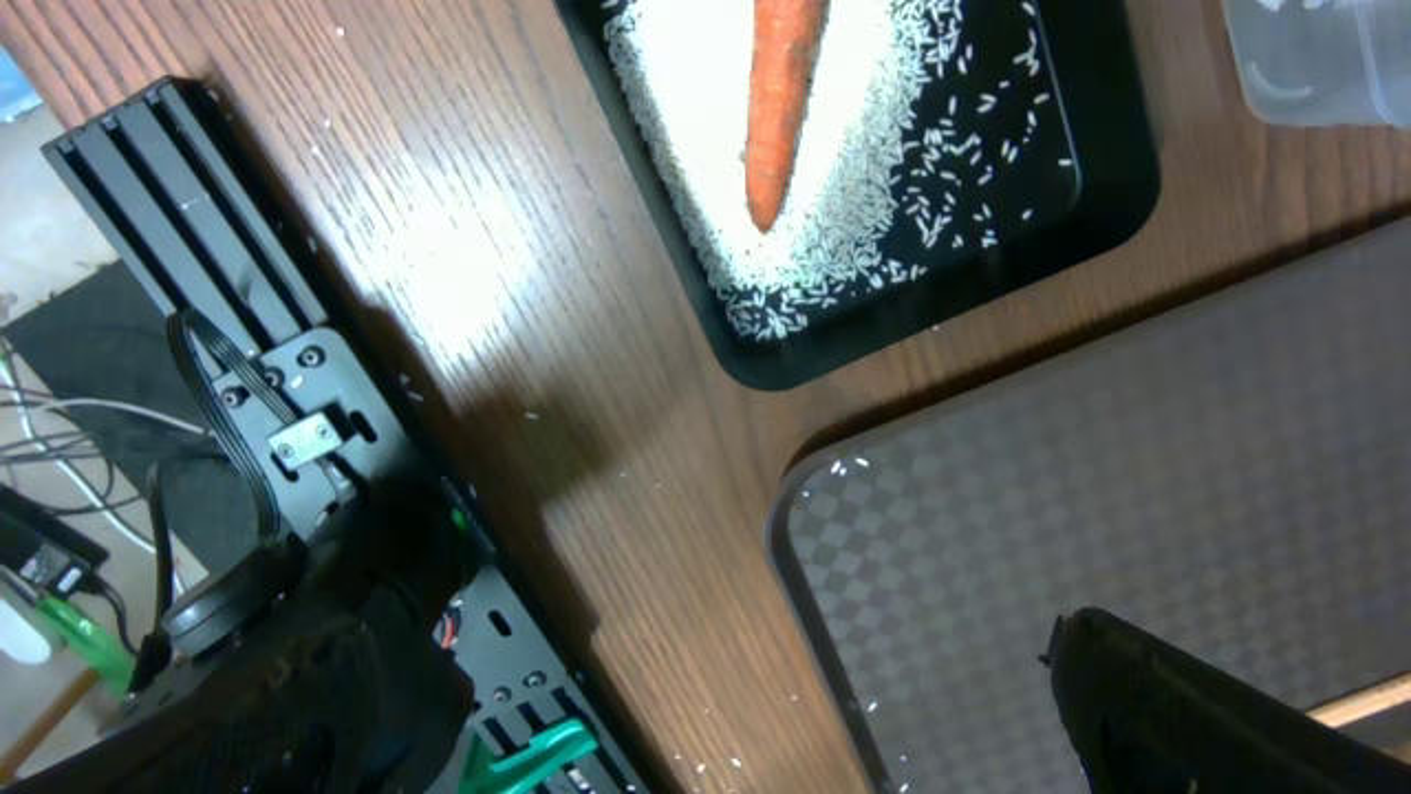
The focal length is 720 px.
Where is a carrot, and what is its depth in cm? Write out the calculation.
Location: (777, 100)
Endpoints: (749, 113), (804, 117)
Span in pixels = sqrt((804 - 749)^2 + (117 - 113)^2) = 55 px
Physical span: about 2.2 cm
Distance = focal length * physical span / span in pixels = 720 * 2.2 / 55 = 28.8 cm
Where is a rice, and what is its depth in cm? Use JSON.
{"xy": [871, 155], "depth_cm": 30.2}
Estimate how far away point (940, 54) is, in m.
0.29
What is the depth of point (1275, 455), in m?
0.36
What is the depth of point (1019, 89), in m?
0.30
